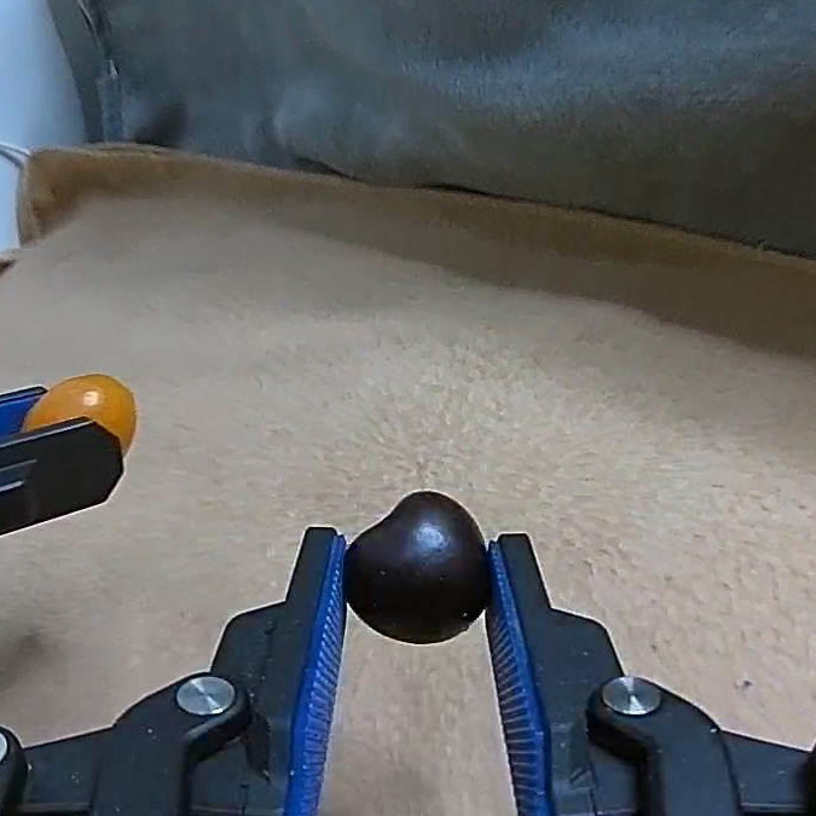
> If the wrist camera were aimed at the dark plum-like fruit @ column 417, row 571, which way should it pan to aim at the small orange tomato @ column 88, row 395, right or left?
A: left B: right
A
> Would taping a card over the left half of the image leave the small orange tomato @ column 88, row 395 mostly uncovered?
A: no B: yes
A
